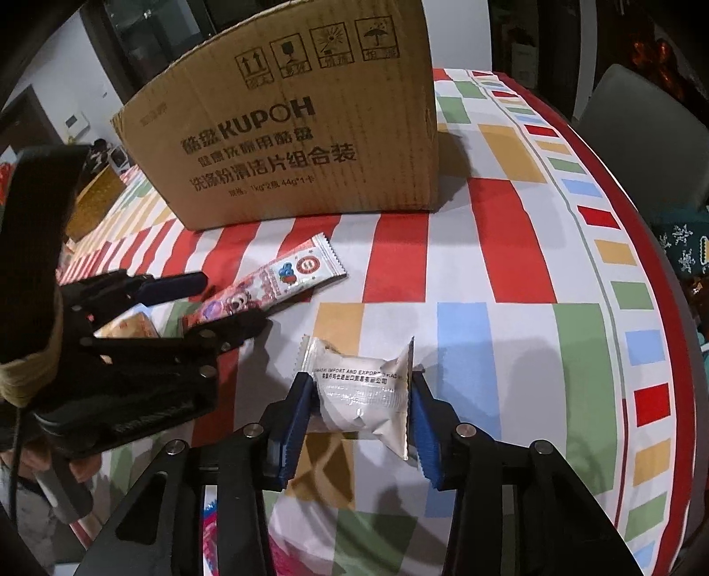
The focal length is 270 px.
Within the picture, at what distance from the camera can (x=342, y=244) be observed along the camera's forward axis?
0.587ft

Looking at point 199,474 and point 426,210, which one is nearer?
point 199,474

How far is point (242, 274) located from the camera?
18.6cm

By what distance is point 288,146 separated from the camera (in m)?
0.14

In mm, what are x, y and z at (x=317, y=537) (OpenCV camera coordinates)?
(-20, 113, 96)

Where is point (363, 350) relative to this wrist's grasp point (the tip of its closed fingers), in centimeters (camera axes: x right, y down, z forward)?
(0.1, -1.3, 1.1)

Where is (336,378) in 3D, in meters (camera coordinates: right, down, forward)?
(-0.009, 0.031, 0.113)

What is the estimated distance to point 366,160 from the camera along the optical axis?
0.14m

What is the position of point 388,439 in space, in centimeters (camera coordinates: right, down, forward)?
(1.2, 5.4, 10.1)

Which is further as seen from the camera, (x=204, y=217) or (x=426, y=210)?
(x=204, y=217)

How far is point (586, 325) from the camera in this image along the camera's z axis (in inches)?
4.57

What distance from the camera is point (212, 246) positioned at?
21.3 cm

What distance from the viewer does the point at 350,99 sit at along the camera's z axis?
0.11 m

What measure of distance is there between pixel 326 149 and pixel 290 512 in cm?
19.8

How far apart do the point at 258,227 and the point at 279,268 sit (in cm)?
6.9

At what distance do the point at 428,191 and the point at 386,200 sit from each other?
0.03 m

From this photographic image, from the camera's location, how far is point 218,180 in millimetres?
168

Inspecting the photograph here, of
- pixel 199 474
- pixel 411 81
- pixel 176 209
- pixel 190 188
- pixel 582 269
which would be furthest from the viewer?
pixel 176 209

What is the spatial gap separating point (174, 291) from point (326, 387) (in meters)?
0.13

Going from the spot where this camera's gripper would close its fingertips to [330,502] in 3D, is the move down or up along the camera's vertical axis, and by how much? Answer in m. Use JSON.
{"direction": "down", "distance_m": 0.057}

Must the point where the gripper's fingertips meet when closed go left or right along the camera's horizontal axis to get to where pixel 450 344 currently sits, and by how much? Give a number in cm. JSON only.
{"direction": "right", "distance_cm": 4.5}

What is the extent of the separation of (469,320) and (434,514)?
0.10 meters

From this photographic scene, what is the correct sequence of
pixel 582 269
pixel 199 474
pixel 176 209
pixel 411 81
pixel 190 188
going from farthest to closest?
pixel 176 209 → pixel 190 188 → pixel 582 269 → pixel 411 81 → pixel 199 474

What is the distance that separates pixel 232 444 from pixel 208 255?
189mm

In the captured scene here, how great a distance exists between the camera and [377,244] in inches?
6.78

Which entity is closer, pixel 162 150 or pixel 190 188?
pixel 162 150

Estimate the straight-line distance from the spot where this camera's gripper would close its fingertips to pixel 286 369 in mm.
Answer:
43
